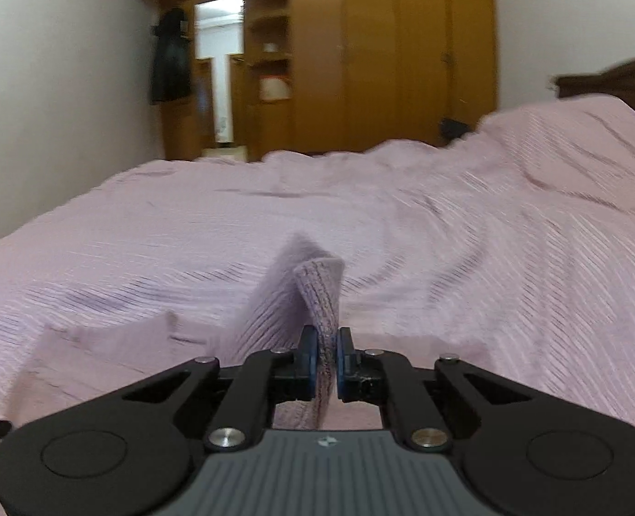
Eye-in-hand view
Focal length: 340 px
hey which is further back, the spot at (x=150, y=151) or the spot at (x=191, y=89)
spot at (x=150, y=151)
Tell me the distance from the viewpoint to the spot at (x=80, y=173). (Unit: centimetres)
195
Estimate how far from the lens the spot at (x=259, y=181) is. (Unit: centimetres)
99
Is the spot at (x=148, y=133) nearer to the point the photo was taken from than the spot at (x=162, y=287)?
no
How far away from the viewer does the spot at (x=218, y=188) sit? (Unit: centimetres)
94
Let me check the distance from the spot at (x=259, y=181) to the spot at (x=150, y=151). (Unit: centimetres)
249
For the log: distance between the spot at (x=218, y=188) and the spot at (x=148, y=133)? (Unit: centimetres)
247
